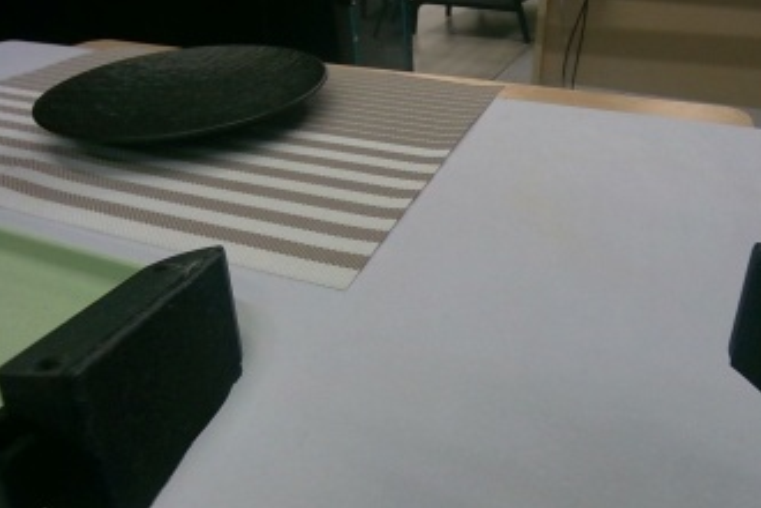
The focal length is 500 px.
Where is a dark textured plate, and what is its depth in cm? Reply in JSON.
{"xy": [178, 93], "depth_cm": 41.0}
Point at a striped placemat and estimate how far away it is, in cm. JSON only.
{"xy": [291, 190], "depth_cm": 30.2}
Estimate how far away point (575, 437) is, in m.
0.168
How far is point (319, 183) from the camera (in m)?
0.308
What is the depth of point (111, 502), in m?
0.061
